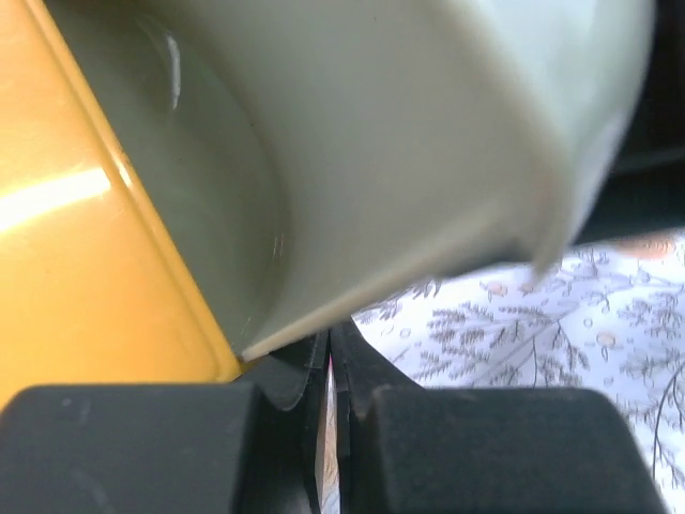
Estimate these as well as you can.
Camera distance of the surface at column 571, row 383? I need it in inches. Roughly is fine.
8
how far the surface at column 393, row 341 from the surface at column 245, row 432
I need it in inches. Roughly is fine.
9
Please tell me the depth of the surface at column 393, row 341 as seen from the camera. I need it in inches. Roughly is fine.
10
Between the surface at column 478, row 441 and the surface at column 571, row 383, how far is it? I need it in inches. Roughly is fine.
9
Kindly provide the distance between the surface at column 176, row 409 and the surface at column 543, row 459. I need it in inches. Roughly is fine.
1
What's the camera depth reading for the surface at column 650, row 257? I need it in inches. Roughly is fine.
11
Distance from camera to the surface at column 245, row 432: does it exceed 0.6 inches?
Yes
